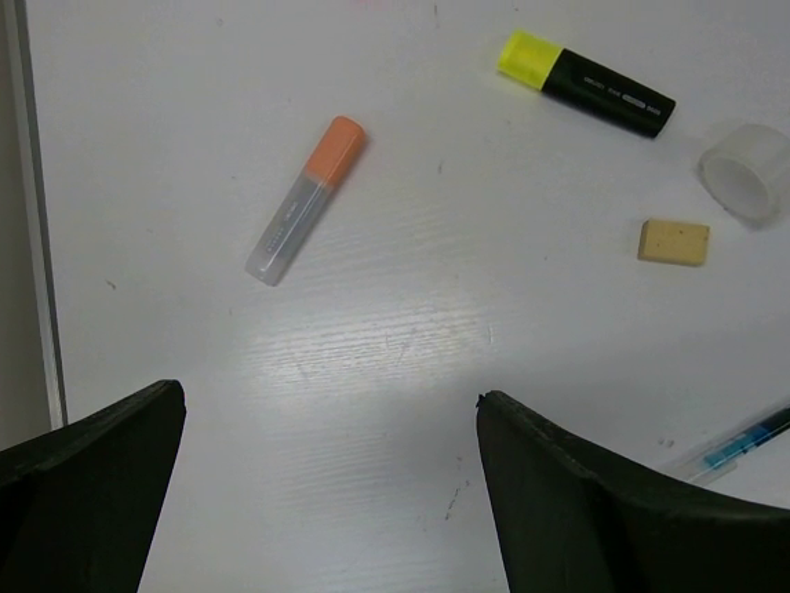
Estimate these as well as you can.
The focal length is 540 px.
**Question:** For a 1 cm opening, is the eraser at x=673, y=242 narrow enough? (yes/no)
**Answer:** no

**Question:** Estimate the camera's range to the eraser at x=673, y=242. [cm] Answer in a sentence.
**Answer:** The depth of the eraser at x=673, y=242 is 30.4 cm.

